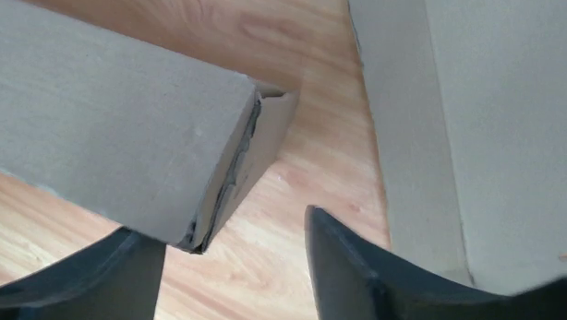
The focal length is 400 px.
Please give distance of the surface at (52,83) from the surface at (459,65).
Approximately 0.27 m

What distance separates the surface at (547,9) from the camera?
Approximately 0.28 m

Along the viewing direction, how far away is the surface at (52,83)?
Approximately 0.12 m

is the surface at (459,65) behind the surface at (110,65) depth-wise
Yes

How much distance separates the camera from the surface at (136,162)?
Approximately 0.11 m

